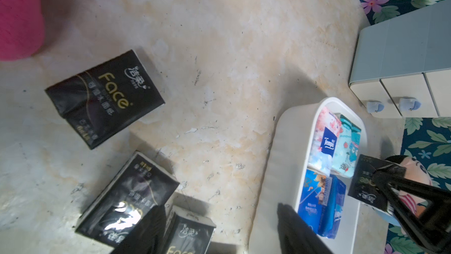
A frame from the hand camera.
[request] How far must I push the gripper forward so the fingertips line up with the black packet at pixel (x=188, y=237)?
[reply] 0.031 m
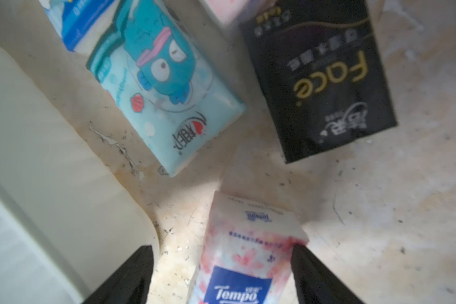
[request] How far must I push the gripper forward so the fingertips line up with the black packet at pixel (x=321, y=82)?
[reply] 0.013 m
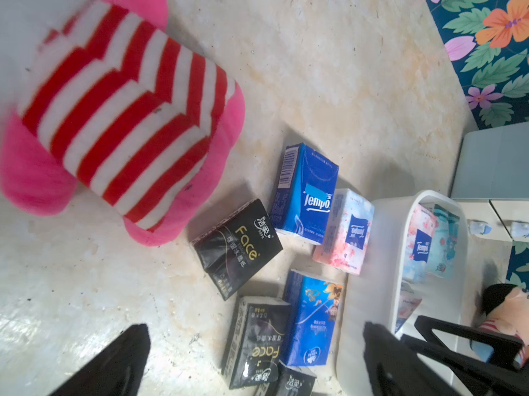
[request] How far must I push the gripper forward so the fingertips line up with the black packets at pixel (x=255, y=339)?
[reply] 0.055 m
